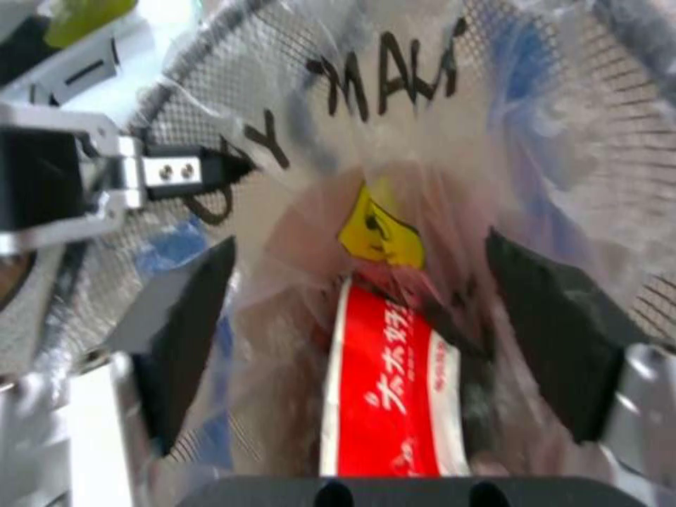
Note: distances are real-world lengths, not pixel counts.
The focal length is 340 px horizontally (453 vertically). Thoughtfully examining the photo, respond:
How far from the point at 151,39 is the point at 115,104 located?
0.110 meters

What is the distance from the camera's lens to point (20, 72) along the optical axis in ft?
1.942

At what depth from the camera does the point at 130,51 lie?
610 mm

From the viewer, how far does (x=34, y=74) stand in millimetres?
599

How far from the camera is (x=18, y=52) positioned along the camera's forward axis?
0.586 metres

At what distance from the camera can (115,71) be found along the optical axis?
1.989 ft

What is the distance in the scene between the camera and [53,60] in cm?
60.0

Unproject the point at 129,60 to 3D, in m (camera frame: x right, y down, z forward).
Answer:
(-0.375, -0.257, 0.608)

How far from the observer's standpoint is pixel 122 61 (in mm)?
608

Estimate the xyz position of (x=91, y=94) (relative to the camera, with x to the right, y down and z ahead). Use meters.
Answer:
(-0.436, -0.207, 0.598)

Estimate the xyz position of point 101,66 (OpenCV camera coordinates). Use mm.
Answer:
(-425, -248, 607)

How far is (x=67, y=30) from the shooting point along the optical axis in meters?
0.595

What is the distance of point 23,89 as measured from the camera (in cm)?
59.7
